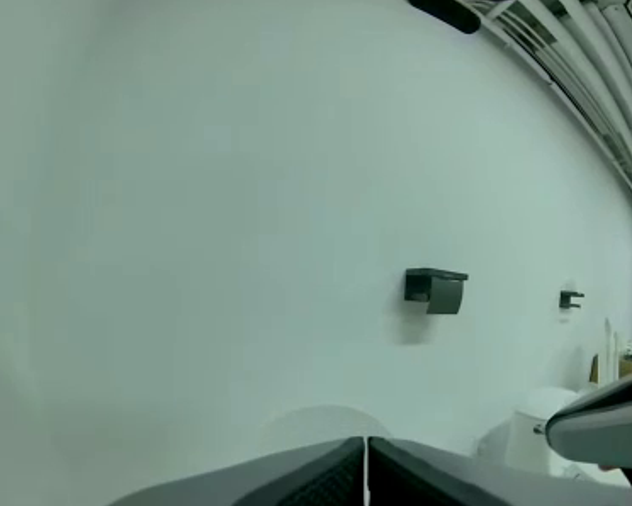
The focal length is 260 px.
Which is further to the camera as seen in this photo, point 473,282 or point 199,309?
point 473,282

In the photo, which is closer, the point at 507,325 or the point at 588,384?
the point at 507,325

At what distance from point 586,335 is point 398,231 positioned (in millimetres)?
1694

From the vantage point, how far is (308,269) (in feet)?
2.238

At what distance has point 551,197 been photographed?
1.035m

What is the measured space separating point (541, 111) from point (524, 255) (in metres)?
0.960

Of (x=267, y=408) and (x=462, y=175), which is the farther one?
(x=462, y=175)

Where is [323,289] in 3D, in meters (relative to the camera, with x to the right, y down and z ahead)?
(0.019, 0.097, 0.686)

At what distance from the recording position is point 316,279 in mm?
685

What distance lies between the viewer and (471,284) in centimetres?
81.8

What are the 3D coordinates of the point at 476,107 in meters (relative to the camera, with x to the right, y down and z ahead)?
(0.641, -0.658, 0.931)

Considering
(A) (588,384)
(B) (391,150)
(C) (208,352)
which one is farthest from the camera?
(A) (588,384)

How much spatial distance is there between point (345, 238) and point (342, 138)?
0.300m

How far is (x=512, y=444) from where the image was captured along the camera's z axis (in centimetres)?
61.2

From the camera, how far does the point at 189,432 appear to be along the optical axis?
1.803 ft

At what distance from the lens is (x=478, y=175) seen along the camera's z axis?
2.899 feet

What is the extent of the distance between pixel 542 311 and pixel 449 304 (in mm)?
777

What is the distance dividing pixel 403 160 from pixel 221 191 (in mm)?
546

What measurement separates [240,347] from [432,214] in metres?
0.708

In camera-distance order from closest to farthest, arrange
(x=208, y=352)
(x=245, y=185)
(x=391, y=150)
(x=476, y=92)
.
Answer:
(x=208, y=352) → (x=245, y=185) → (x=391, y=150) → (x=476, y=92)

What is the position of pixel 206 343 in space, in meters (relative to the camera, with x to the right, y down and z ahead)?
(-0.279, 0.214, 0.599)

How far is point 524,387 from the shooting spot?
862 millimetres

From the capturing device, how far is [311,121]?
73.4 cm
